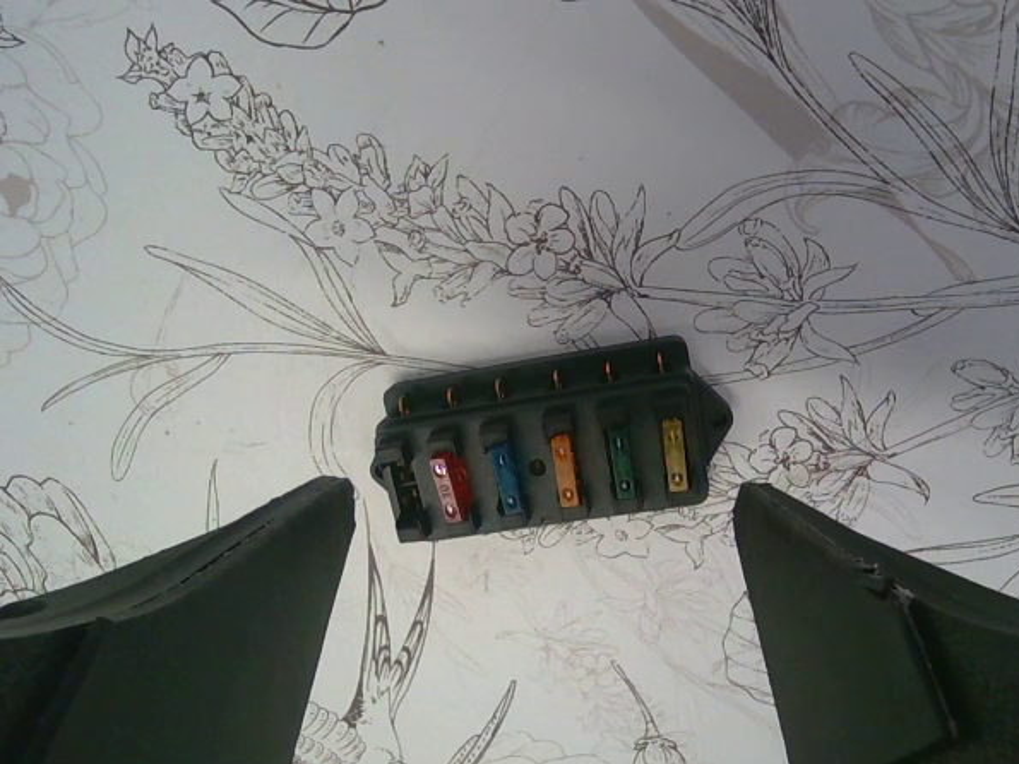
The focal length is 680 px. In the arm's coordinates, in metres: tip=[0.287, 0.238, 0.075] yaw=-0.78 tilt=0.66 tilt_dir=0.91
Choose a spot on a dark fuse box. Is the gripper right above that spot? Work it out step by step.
Dark fuse box: pixel (603, 432)
Where the gripper would land: (545, 452)
Gap right in the image ≈ 0.016 m
Gap up in the image ≈ 0.006 m
Image right, in the arm's axes = (cos(yaw), sin(yaw)) = (cos(-0.78), sin(-0.78)) = (0.711, -0.703)
Image up, in the arm's axes = (-sin(yaw), cos(yaw)) = (0.703, 0.711)
Move = gap right × image right + gap up × image up = 0.016 × (0.711, -0.703) + 0.006 × (0.703, 0.711) = (0.016, -0.007) m
Target = tip + move = (0.287, 0.238) + (0.016, -0.007) = (0.303, 0.231) m
Length of the move = √(0.016² + (-0.007)²) = 0.017 m
Lined up (within 0.02 m)? 0.017 < 0.02, so yes
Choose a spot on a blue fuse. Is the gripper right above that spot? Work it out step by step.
Blue fuse: pixel (507, 483)
Where the gripper would land: (545, 452)
Gap right in the image ≈ -0.009 m
Gap up in the image ≈ -0.008 m
Image right, in the arm's axes = (cos(yaw), sin(yaw)) = (cos(-0.78), sin(-0.78)) = (0.711, -0.703)
Image up, in the arm's axes = (-sin(yaw), cos(yaw)) = (0.703, 0.711)
Move = gap right × image right + gap up × image up = -0.009 × (0.711, -0.703) + (-0.008) × (0.703, 0.711) = (-0.012, 0.001) m
Target = tip + move = (0.287, 0.238) + (-0.012, 0.001) = (0.275, 0.239) m
Length of the move = √((-0.012)² + 0.001²) = 0.012 m
Lined up (within 0.02 m)? 0.012 < 0.02, so yes
